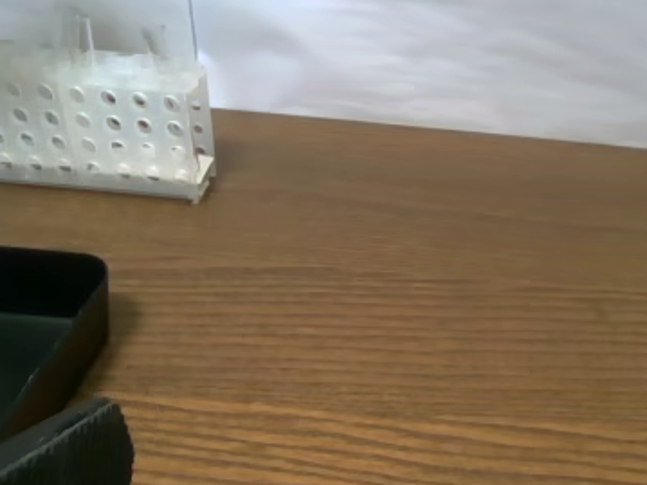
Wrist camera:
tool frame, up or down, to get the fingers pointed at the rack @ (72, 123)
Down
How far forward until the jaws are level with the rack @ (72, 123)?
About 34.3 centimeters
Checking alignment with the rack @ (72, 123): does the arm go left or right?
Left
